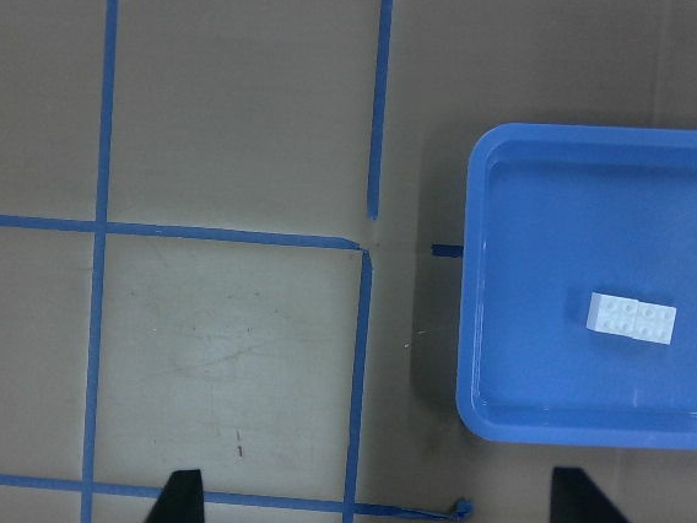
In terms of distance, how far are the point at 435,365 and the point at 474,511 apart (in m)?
0.139

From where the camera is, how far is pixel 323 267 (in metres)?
0.507

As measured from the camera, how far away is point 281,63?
0.500 meters

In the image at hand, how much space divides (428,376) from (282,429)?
0.141 m

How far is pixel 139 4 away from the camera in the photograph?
49.9 centimetres

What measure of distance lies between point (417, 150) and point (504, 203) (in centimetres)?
8.9

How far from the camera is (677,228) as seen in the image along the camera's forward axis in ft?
1.644

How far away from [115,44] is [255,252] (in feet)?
0.726

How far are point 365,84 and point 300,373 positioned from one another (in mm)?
264

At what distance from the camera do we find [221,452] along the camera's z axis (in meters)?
0.515

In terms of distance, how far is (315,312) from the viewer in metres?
0.509

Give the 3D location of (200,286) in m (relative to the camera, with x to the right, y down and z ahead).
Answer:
(-0.133, 0.023, 0.509)

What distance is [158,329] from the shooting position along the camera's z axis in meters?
0.511

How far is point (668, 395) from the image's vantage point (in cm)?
50.7

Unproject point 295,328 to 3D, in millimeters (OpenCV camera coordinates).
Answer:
(-48, 60, 510)

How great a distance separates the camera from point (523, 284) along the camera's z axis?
50.3 cm

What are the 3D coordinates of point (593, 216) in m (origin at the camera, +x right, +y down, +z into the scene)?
(0.214, -0.039, 0.501)

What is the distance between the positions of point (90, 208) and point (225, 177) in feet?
0.411
